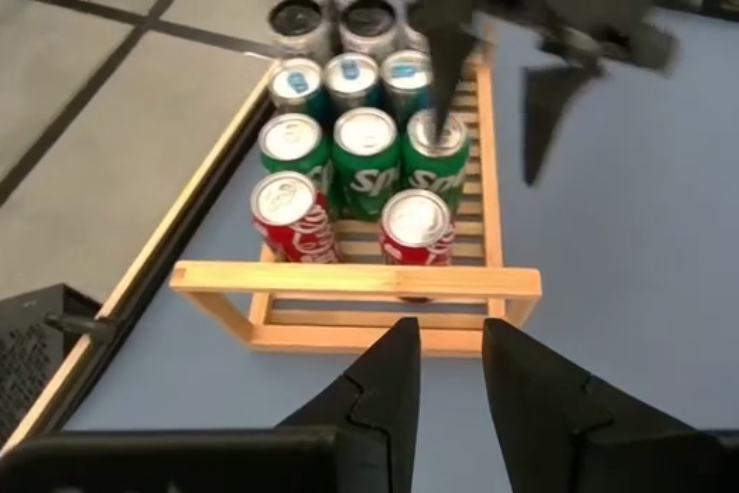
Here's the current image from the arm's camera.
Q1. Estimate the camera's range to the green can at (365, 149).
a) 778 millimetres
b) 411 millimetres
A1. b

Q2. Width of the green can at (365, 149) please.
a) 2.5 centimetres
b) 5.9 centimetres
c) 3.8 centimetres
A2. b

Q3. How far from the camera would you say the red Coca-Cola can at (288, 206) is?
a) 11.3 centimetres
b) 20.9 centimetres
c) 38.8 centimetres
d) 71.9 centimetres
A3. c

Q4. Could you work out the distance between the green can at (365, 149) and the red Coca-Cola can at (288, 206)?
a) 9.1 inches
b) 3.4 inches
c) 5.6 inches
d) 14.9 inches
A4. b

